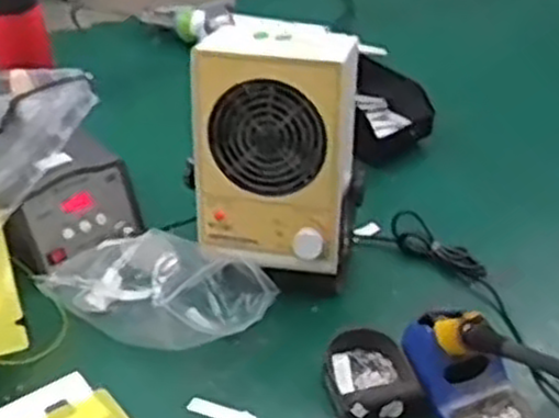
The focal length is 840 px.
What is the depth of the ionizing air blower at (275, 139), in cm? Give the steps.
Edges: (277, 19), (280, 286)
Physical span ≈ 26.4 cm
Span in pixels = √((280 − 277)² + (286 − 19)²) = 267 px
Distance = focal length × physical span ÷ span in pixels = 840 × 26.4 ÷ 267 = 83.1 cm
